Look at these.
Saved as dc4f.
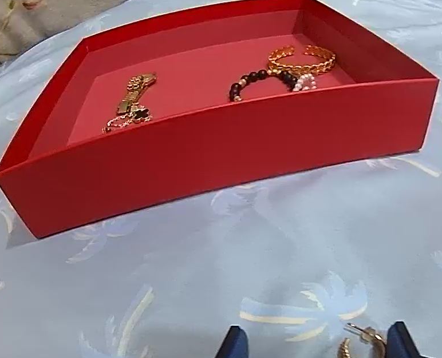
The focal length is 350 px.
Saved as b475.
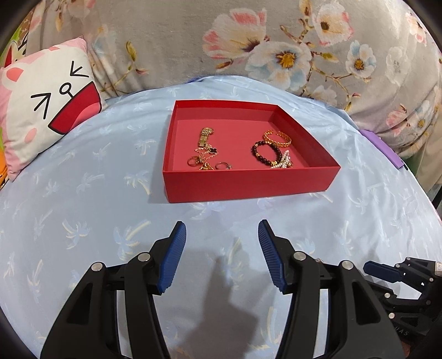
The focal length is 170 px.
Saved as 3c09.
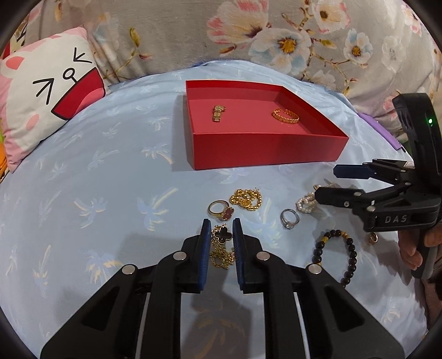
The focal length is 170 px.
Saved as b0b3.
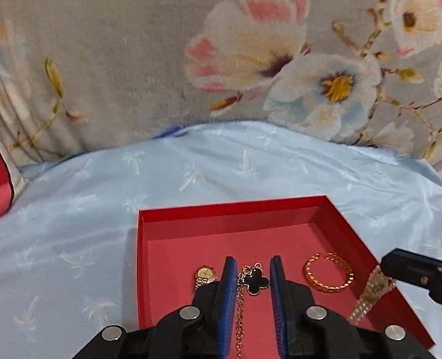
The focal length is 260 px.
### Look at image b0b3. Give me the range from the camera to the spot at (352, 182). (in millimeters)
Maybe 396 millimetres.

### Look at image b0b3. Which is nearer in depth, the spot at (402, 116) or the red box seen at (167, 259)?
Closer: the red box seen at (167, 259)

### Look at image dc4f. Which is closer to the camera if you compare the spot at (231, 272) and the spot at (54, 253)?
The spot at (231, 272) sits closer.

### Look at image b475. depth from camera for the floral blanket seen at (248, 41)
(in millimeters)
The depth is 364 millimetres.

